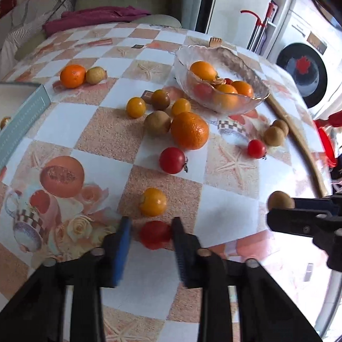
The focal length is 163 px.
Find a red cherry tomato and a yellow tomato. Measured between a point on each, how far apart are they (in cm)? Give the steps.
Red cherry tomato: at (155, 234), depth ≈ 11.2 cm
Yellow tomato: at (153, 202), depth ≈ 11.8 cm
Difference across the image ≈ 2.3 cm
Depth difference = 11.8 - 11.2 = 0.6 cm
Straight-line distance = √(difference across the image² + depth difference²) = √(2.3² + 0.6²) = 2.4 cm
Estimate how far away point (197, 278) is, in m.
0.066
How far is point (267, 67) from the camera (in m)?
0.259
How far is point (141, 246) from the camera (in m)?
0.121
